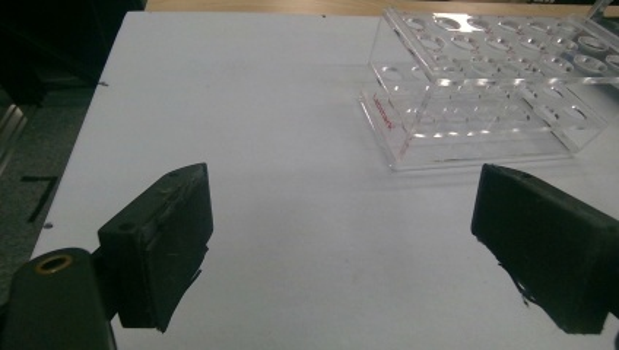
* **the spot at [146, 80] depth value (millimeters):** 248
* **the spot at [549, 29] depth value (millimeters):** 218
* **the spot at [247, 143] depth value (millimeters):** 215
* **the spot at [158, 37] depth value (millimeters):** 291
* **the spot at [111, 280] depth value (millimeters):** 64
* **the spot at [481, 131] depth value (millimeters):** 207
